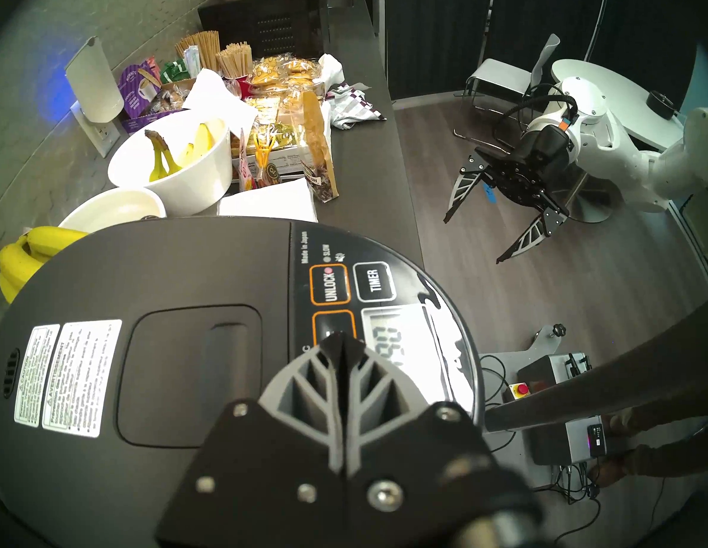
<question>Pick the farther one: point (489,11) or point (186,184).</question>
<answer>point (489,11)</answer>
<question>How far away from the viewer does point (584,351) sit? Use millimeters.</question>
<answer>approximately 1273mm</answer>
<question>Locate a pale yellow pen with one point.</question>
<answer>I don't see the pale yellow pen anywhere in the frame.</answer>
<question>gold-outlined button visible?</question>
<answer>yes</answer>
